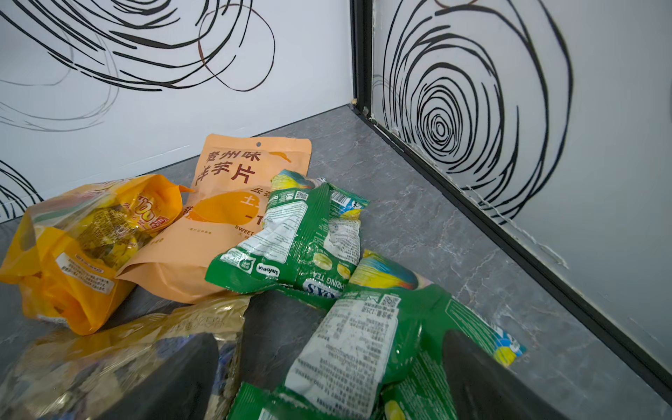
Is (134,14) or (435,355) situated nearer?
(435,355)

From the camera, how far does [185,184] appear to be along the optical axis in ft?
1.24

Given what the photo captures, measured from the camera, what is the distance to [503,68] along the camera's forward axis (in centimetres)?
22.6

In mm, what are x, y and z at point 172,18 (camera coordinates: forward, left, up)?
(348, 232, 265)

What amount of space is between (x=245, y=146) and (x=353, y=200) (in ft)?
0.72

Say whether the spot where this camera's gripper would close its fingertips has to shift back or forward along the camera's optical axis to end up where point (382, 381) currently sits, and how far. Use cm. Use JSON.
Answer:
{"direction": "forward", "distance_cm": 3.6}

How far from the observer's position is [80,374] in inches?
6.44

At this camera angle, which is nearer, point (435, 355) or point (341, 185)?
point (435, 355)

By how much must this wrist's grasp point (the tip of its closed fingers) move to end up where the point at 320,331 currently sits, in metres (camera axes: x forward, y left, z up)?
(0.067, 0.005, -0.028)

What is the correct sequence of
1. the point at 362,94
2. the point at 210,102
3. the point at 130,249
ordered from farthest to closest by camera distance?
the point at 362,94 > the point at 210,102 > the point at 130,249

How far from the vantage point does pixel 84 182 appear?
424mm

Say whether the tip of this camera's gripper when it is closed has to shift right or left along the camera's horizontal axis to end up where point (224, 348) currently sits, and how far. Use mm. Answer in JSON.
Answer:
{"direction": "left", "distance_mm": 75}

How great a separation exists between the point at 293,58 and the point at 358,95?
14.5 centimetres

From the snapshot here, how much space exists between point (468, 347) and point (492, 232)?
0.22 metres

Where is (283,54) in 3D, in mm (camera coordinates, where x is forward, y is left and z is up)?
(430, 83, 264)

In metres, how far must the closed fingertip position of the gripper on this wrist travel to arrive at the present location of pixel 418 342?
0.07

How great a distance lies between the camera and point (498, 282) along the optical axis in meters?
0.22

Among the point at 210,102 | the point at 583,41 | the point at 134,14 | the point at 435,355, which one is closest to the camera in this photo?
the point at 435,355

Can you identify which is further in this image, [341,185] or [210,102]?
[210,102]

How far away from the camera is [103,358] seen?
17.0 cm

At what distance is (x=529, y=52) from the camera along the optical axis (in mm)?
201

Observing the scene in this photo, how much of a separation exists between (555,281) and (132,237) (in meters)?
0.43

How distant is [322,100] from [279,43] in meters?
0.12

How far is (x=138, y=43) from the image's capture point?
13.78 inches

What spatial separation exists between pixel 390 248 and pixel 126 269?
26.0 centimetres

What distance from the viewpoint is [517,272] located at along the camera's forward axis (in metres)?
0.22

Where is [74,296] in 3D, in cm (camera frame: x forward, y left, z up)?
(19.7, 21.4, -6.8)
